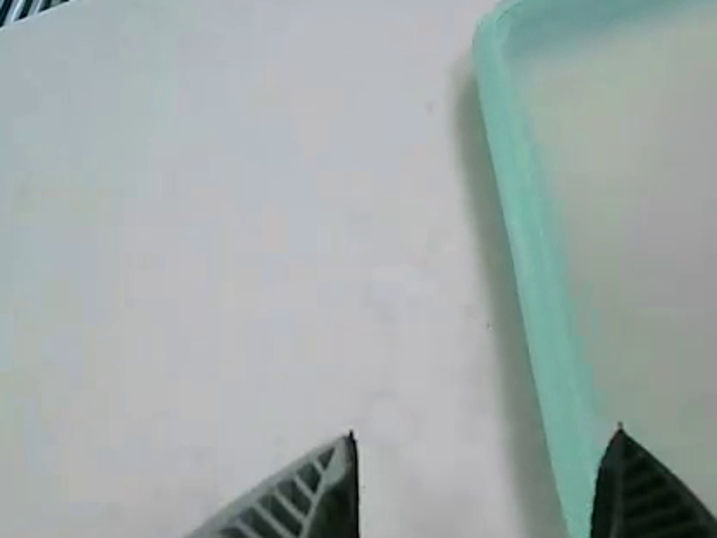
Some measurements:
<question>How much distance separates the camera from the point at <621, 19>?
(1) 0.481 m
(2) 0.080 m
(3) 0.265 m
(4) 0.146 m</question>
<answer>3</answer>
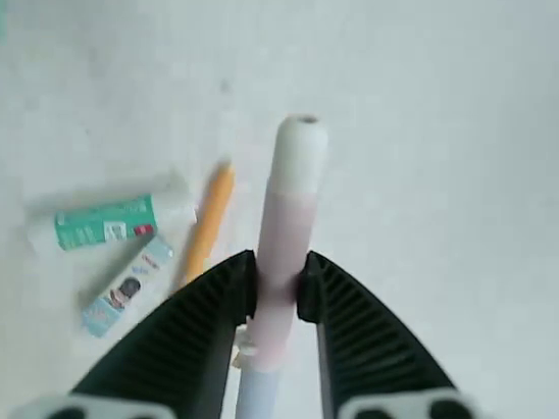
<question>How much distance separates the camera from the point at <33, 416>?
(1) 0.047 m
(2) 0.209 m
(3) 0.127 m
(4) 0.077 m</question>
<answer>4</answer>
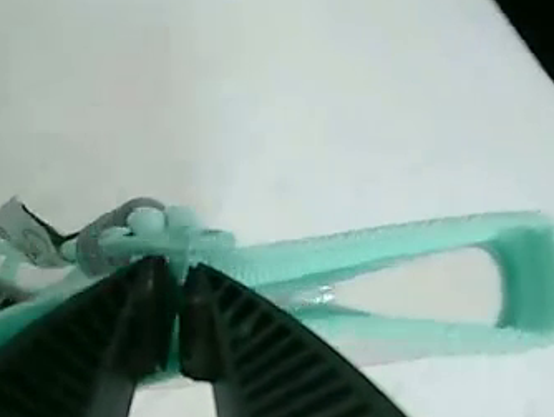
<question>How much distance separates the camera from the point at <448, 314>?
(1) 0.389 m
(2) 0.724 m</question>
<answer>1</answer>
